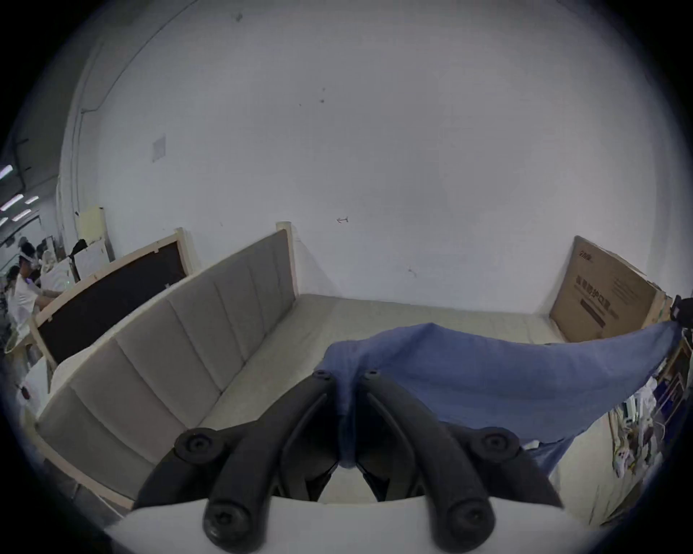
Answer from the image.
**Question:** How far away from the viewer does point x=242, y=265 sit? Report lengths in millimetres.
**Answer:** 621

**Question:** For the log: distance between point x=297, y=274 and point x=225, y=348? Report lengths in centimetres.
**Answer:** 58.0

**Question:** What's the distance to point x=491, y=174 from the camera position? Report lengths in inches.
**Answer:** 25.5

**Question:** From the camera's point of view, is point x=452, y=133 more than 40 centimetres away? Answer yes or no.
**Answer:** yes

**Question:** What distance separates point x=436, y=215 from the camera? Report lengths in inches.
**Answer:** 31.0

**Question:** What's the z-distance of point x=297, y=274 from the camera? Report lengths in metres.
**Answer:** 1.057

